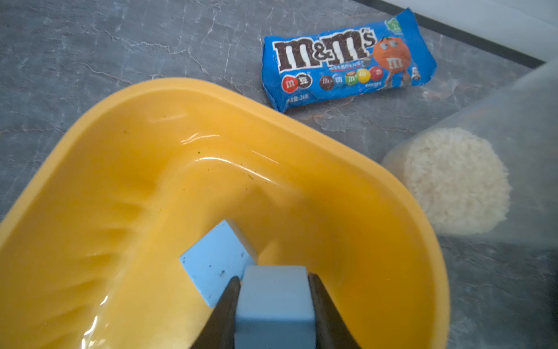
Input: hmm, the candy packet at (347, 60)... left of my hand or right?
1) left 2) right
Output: 2
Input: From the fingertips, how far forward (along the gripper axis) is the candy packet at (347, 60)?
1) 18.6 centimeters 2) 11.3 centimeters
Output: 2
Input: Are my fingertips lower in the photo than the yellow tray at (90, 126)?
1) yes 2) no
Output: 1
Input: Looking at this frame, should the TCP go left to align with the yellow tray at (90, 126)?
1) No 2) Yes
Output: 2
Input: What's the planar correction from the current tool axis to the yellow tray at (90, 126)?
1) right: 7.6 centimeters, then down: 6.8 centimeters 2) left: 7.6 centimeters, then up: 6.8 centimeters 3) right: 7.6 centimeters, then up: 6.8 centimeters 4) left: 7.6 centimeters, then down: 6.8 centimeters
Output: 2
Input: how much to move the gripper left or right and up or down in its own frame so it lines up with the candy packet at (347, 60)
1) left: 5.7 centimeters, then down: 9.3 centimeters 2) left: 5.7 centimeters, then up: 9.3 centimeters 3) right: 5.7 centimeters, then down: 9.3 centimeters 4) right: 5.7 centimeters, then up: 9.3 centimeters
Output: 4
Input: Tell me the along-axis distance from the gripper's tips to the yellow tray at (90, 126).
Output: 1.7 centimeters
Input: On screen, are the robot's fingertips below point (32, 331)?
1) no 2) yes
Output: 1
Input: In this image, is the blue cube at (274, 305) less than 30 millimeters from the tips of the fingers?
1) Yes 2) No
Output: 1
